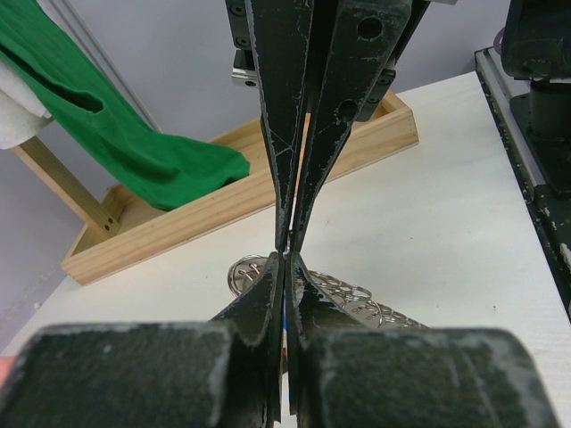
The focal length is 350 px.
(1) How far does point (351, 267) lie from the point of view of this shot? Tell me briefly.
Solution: The camera is separated from point (351, 267) by 0.357 metres.
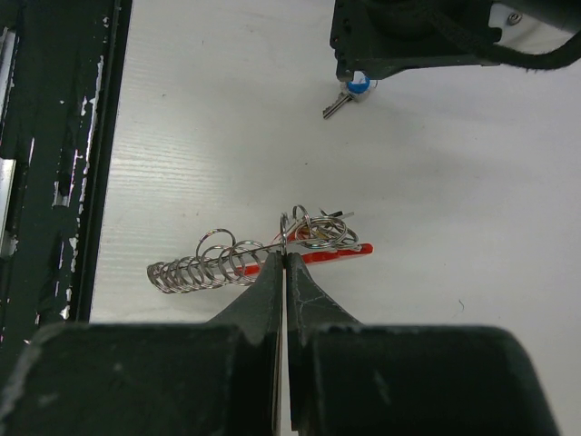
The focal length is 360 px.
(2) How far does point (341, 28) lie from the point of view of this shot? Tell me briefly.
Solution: The camera is separated from point (341, 28) by 0.207 metres.
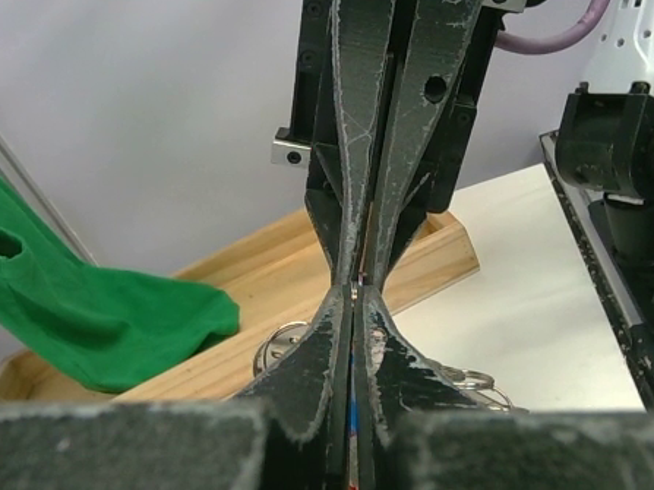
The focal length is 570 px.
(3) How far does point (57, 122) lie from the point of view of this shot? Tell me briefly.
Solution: The camera is separated from point (57, 122) by 0.814 metres.
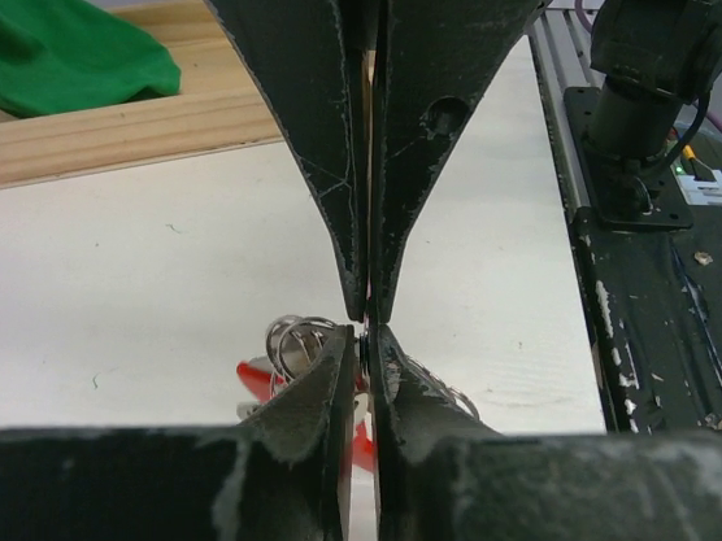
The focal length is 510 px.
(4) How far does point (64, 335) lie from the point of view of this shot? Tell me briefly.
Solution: The camera is separated from point (64, 335) by 0.336 metres.
